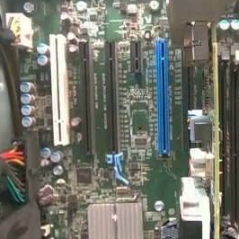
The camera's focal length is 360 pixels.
the spot at pixel (223, 50) depth ... 28.2 cm
estimated 3D distance, the finned heatsink at (116, 227) to the spot at pixel (84, 23) ... 16.9 cm
the finned heatsink at (116, 227) distance from lens ... 29.6 cm
lens-to-spot at pixel (74, 193) distance ... 30.1 cm
distance from camera to the spot at pixel (224, 58) ... 26.5 cm
the spot at pixel (84, 23) camera depth ... 29.6 cm
distance from camera to the spot at pixel (88, 159) ... 30.0 cm
range to the spot at pixel (92, 22) ... 29.5 cm
